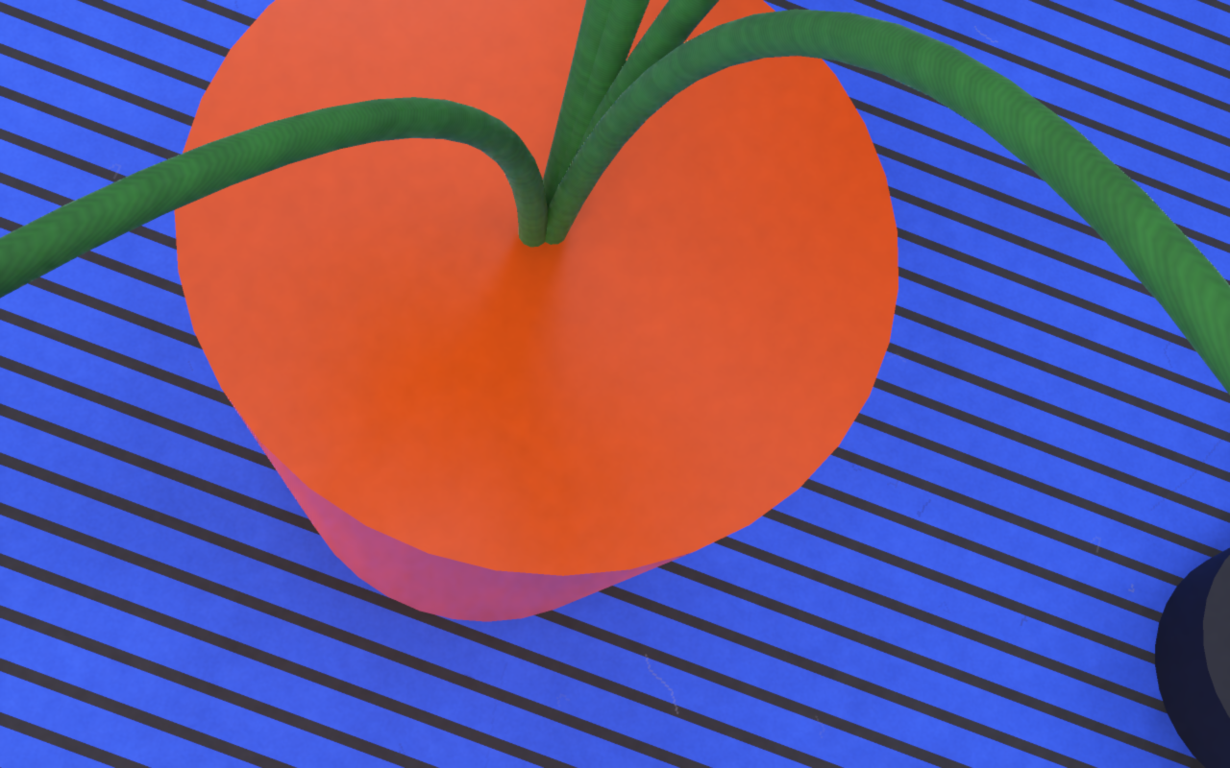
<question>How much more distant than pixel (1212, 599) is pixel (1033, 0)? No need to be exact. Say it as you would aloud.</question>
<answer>Six centimetres.</answer>
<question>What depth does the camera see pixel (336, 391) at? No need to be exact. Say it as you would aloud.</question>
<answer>Twenty-three centimetres.</answer>
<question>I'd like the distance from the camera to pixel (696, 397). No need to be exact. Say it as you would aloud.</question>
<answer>Twenty-four centimetres.</answer>
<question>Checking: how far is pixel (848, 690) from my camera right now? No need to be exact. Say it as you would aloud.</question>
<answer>Thirty-two centimetres.</answer>
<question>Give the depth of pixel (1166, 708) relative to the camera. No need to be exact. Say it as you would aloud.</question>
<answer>Thirty-three centimetres.</answer>
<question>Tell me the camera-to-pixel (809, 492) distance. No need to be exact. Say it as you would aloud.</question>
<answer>Thirty-three centimetres.</answer>
